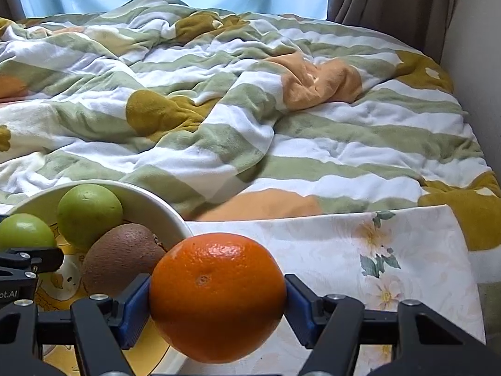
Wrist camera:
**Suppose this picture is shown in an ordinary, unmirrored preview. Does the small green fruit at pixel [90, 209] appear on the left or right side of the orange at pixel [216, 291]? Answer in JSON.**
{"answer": "left"}

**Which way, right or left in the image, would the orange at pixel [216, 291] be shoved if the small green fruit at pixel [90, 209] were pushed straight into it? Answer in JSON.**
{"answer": "right"}

